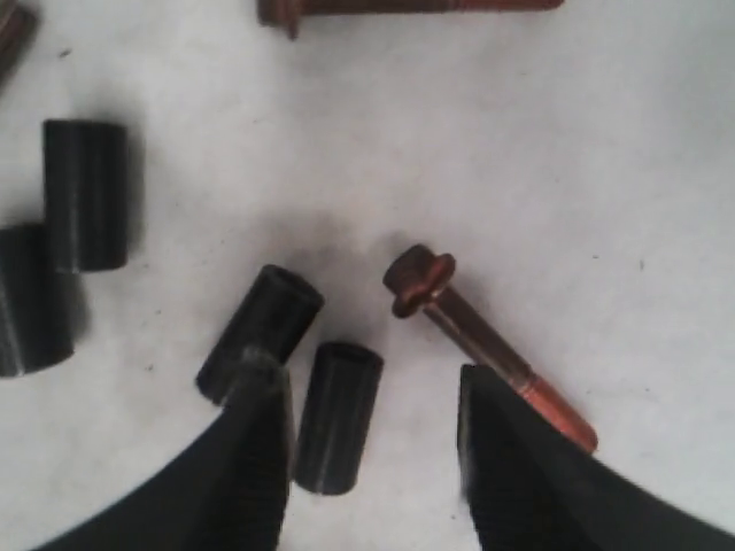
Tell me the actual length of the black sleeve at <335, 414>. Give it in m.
0.04 m
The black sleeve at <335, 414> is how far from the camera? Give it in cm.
14 cm
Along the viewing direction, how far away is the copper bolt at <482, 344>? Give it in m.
0.14 m
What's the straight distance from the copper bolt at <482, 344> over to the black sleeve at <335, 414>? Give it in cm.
4 cm
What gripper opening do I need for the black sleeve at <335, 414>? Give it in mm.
17 mm
